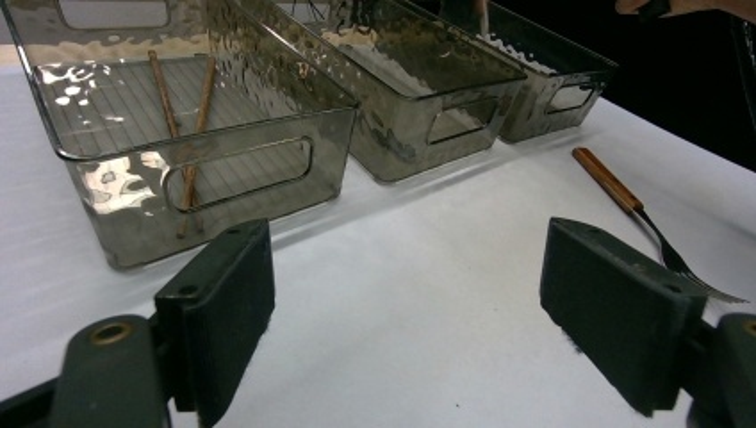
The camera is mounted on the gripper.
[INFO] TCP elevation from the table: 0.108 m
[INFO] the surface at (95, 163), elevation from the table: 0.070 m
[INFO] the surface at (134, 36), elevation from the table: 0.024 m
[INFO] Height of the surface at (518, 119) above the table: 0.029 m
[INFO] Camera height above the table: 0.186 m
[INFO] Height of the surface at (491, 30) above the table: 0.048 m
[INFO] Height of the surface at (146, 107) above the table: 0.000 m
